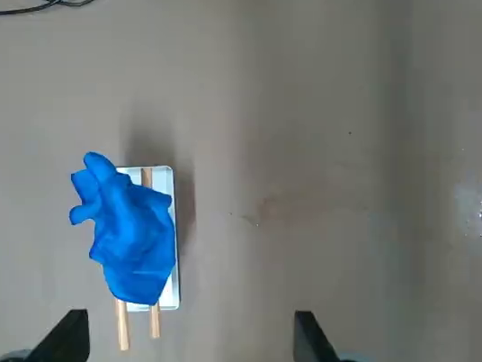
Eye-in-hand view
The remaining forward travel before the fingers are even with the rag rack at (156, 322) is 14.6 in.
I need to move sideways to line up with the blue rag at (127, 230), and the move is 3.6 in left.
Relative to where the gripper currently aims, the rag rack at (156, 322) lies 3.4 in left and 7.3 in down.
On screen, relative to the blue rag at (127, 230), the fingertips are lower.
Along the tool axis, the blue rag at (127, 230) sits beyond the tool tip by 9.5 in.
